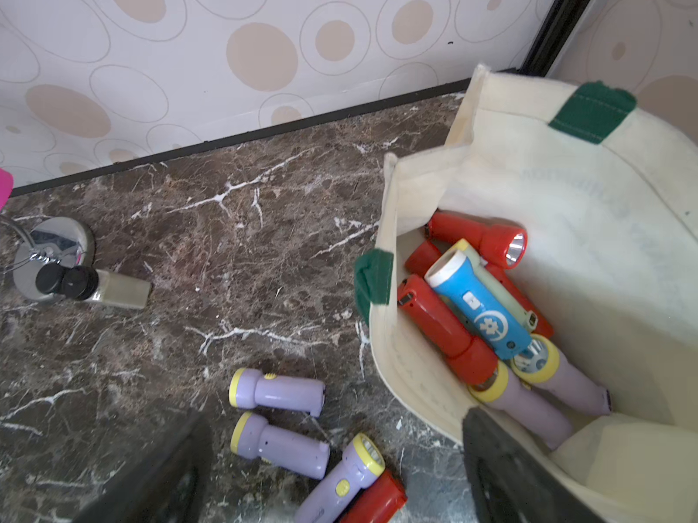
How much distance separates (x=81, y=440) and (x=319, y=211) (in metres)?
0.48

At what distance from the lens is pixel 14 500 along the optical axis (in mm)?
410

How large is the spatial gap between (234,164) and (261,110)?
0.342 feet

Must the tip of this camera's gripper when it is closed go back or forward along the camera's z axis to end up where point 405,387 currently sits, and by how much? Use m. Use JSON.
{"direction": "forward", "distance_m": 0.120}

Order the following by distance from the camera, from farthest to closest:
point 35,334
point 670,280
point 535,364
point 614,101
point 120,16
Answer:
point 35,334
point 120,16
point 535,364
point 670,280
point 614,101

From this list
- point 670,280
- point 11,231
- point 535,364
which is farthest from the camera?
point 11,231

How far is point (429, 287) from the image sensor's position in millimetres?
321

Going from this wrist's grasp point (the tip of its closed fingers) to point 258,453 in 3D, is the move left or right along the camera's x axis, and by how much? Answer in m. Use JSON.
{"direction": "left", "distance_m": 0.109}

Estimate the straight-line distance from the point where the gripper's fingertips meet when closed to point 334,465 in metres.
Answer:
0.34

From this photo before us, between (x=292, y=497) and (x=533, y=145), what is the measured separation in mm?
459

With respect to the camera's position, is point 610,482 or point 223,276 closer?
point 610,482

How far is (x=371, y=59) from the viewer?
1.520 feet

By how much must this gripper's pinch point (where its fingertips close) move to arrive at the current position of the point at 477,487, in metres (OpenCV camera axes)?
(0.041, 0.011, -0.008)

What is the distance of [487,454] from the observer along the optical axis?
0.264ft

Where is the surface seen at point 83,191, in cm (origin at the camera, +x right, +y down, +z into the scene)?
(-50.9, -12.4, 53.5)

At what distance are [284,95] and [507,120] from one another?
0.38 metres

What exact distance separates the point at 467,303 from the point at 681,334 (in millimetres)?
155

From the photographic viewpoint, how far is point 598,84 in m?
0.21

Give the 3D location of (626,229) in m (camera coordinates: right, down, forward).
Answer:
(0.224, -0.024, 0.248)

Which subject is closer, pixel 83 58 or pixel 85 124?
pixel 83 58

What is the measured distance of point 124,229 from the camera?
0.50m

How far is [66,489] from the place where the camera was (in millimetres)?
406

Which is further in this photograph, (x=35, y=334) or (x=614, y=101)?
(x=35, y=334)

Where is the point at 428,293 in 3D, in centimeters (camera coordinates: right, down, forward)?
(8.3, 3.1, 31.4)

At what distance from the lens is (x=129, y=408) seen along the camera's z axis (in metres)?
0.42

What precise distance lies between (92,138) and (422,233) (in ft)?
1.99

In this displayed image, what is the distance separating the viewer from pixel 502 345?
31.1cm
